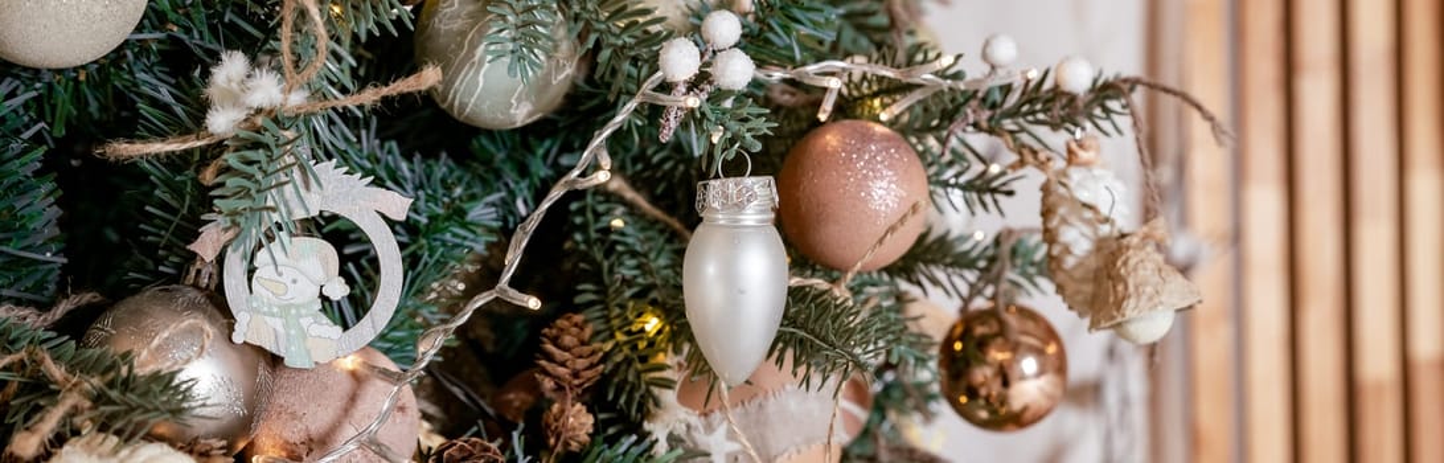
The rose gold glitter ball seen at [850, 193] is less than 2 m from camera, true?
=> Yes
Estimate how far from the lens the wooden snowman ornament seen at [310, 269] is. [m]
=> 0.608
Which would the camera see as farther away: pixel [1139, 296] or pixel [54, 388]?
=> pixel [1139, 296]
Can you tell how far pixel [36, 365] is from the camera? [m]
=> 0.559
the depth at pixel [184, 248]? [m]
=> 0.630
